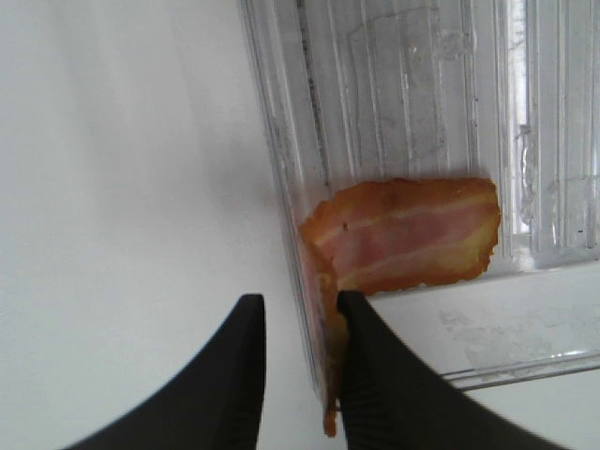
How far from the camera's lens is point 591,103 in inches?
6.59

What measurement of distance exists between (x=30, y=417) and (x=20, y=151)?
0.11 meters

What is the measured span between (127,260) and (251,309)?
0.295 feet

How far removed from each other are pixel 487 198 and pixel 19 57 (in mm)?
170

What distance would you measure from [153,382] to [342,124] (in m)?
0.13

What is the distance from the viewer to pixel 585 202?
179 millimetres

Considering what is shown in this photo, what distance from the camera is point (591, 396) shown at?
204 millimetres

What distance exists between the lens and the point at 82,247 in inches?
6.88

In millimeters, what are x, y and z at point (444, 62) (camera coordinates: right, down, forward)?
(51, -49, 161)

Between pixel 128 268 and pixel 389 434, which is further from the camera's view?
pixel 128 268

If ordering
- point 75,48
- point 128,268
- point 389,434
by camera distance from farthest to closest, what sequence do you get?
point 128,268, point 75,48, point 389,434

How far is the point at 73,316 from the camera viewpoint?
18.3 cm

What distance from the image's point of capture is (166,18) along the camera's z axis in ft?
0.50

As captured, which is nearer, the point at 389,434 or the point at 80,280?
the point at 389,434

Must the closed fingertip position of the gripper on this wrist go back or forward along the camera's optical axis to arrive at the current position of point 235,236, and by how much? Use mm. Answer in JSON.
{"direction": "forward", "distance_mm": 56}

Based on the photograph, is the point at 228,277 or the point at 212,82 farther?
the point at 228,277

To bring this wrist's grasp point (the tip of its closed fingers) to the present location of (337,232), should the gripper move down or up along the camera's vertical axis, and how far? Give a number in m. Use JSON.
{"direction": "up", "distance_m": 0.021}

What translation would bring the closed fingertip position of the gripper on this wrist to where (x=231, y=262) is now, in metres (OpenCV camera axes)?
(-0.026, -0.009, 0.059)

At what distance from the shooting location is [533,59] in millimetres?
162

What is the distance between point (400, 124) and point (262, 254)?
71mm

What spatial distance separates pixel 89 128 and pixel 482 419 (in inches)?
5.88

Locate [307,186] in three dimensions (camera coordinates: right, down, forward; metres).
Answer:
(0.003, -0.007, 0.172)

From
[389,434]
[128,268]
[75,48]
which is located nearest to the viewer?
[389,434]

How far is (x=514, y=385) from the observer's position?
0.20m

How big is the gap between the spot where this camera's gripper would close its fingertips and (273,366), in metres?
0.08

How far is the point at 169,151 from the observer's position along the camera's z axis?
0.17 meters

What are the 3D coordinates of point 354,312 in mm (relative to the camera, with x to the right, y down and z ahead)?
(13, 24, 103)
